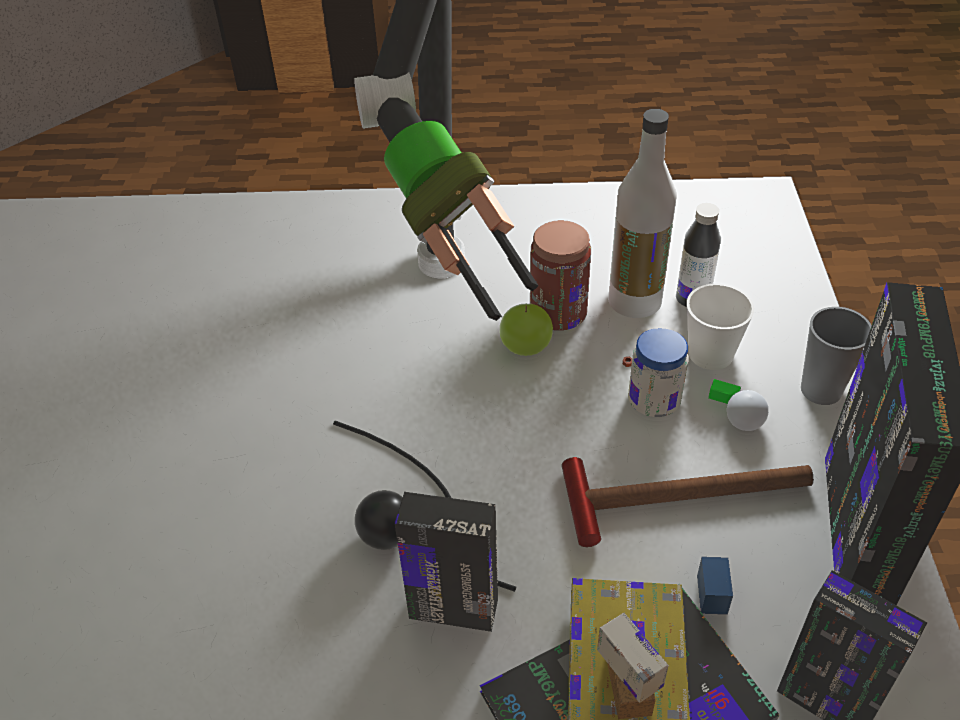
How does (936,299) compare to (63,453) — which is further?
(63,453)

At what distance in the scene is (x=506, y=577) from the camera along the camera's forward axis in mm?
1134

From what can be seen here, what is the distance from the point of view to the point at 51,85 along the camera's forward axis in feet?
9.857

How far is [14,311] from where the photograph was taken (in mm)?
1457

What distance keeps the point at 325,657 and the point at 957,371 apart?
68.9cm

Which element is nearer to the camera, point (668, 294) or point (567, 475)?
point (567, 475)

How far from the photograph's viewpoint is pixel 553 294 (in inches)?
52.99

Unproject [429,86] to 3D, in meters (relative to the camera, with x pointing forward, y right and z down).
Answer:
(1.213, -0.060, -0.326)

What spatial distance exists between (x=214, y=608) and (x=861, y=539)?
0.688 metres

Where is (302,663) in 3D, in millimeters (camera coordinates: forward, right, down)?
(1068, -186, 319)

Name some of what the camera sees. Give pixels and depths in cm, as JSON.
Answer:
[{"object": "cup", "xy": [830, 360], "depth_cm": 122.8}, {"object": "jar", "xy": [561, 272], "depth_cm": 131.6}]

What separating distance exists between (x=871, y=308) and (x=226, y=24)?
199.2 centimetres

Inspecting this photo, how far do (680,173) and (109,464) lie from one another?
1982 millimetres

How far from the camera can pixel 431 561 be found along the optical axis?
3.306ft

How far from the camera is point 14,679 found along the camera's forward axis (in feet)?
3.492

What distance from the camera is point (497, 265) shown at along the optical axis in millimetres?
1499

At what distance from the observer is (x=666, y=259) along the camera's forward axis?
136.0 cm

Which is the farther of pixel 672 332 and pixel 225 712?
pixel 672 332
